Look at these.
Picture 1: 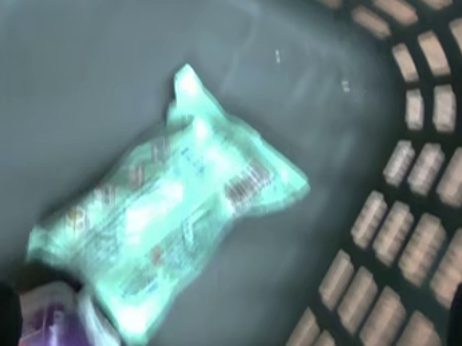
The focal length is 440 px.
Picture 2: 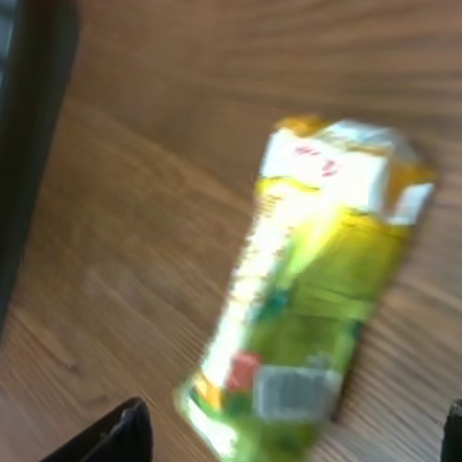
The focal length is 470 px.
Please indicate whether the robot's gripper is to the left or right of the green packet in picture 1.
right

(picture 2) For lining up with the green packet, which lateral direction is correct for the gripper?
right

